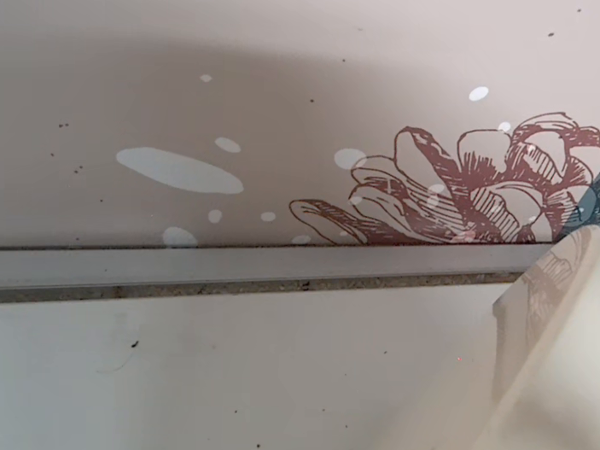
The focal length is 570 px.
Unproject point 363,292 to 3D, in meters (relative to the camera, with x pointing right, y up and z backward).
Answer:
(0.043, -0.041, -0.375)

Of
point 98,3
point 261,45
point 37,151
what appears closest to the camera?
point 98,3

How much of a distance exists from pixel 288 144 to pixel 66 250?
0.15 metres

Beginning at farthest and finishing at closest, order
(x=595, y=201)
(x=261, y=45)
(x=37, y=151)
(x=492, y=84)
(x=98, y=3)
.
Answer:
(x=595, y=201), (x=37, y=151), (x=492, y=84), (x=261, y=45), (x=98, y=3)

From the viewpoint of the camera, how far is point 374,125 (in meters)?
0.32

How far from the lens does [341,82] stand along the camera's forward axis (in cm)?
29.4

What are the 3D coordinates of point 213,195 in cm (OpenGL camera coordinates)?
(-4.5, 1.6, -36.4)

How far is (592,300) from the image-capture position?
115 millimetres

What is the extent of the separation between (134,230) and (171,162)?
0.06 meters

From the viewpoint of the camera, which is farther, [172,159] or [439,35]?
[172,159]

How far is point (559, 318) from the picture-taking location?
11.1cm

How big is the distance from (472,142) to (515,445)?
10.63 inches

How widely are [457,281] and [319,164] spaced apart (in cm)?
13.7

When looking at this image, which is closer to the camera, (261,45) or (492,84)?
(261,45)

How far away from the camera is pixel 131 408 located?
0.33 meters

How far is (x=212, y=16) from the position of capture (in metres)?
0.26

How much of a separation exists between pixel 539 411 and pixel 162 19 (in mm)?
217

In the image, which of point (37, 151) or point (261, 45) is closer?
point (261, 45)

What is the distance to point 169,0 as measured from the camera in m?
0.25

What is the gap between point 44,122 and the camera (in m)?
0.31

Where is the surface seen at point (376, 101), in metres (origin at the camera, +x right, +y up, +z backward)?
(0.043, 0.062, -0.308)

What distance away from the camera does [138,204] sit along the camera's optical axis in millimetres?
363

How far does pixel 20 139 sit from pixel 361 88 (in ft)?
0.53
